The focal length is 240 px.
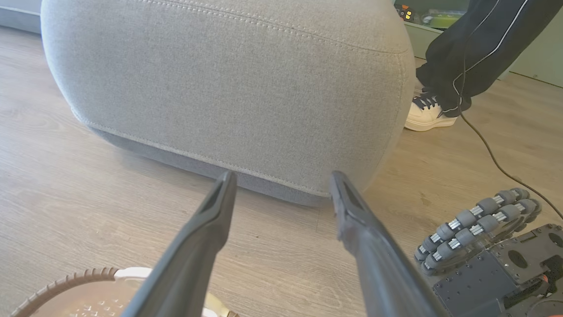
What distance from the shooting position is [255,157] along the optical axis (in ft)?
1.227

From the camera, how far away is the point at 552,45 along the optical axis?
1.448 meters

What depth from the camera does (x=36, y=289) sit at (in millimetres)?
333

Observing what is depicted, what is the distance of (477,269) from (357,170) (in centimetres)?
20.8

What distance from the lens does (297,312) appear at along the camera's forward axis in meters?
0.372

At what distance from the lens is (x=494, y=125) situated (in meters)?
0.961

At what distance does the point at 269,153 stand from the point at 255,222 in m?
0.175

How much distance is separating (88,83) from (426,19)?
5.892 feet

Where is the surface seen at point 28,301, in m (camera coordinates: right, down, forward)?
(-0.221, 0.126, 0.206)

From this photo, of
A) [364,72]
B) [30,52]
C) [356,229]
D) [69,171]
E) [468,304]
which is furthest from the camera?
[30,52]

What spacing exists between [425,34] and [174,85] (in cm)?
166.5

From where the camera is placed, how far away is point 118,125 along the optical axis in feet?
1.379

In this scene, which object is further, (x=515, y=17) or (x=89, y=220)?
(x=515, y=17)

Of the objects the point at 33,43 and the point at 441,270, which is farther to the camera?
the point at 33,43

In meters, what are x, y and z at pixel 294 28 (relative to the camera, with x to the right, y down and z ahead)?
(0.014, -0.149, 0.270)

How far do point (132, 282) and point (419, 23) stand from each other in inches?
73.67

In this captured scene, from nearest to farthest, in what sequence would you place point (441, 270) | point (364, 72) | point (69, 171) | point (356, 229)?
point (356, 229) < point (364, 72) < point (441, 270) < point (69, 171)

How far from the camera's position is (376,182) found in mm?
616

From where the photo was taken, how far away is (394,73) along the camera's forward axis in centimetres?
28.0

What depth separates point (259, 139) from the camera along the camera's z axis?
347 mm

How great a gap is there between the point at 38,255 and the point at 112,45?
33.6 centimetres

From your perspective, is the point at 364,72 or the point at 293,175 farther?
the point at 293,175

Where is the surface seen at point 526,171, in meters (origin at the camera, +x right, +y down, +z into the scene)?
(0.830, 0.046, 0.758)
